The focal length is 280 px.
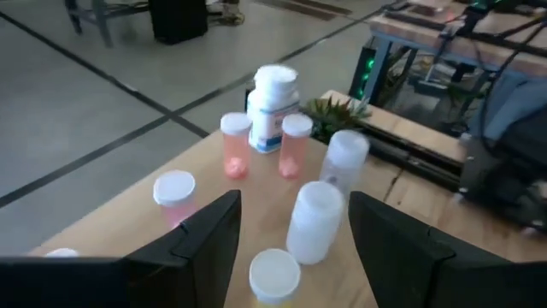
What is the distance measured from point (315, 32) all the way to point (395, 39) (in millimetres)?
2610

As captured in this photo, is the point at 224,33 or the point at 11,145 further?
the point at 224,33

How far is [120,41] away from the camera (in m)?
3.019

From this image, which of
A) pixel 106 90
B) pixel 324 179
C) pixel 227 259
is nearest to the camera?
pixel 227 259

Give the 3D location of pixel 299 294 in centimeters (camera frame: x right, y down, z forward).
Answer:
(1.7, 9.8, 19.6)

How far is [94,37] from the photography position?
10.008 ft

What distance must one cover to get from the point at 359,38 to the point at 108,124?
3.241 metres

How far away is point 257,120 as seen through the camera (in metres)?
0.283

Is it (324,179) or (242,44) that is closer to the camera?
(324,179)

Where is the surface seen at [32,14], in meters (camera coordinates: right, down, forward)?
(-3.027, -1.777, 3.426)

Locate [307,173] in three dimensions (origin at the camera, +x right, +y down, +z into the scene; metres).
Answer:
(0.033, 0.017, 0.291)

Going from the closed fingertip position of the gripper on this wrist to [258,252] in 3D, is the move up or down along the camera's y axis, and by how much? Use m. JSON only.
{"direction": "down", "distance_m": 0.057}

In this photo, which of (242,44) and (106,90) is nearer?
(106,90)

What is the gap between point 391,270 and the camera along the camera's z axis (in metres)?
0.076

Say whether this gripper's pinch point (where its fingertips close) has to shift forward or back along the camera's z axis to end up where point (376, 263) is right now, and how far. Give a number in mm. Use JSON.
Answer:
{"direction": "back", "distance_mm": 25}

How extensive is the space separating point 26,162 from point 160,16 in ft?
6.866

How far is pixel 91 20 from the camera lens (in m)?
2.895

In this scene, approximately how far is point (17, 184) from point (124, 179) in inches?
20.92

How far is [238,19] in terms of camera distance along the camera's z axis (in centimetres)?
382.6

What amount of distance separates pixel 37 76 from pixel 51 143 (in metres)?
1.039

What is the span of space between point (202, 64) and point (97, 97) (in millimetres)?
1002

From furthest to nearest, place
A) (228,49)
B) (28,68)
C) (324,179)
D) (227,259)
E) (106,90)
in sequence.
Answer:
(228,49) → (28,68) → (106,90) → (324,179) → (227,259)

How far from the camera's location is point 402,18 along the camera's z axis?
1.511m

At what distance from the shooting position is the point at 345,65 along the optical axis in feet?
9.807

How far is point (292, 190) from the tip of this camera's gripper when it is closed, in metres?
0.162

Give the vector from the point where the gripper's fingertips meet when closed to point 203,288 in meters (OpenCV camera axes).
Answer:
(-0.027, 0.012, -0.046)

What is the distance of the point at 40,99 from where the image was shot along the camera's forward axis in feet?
6.760
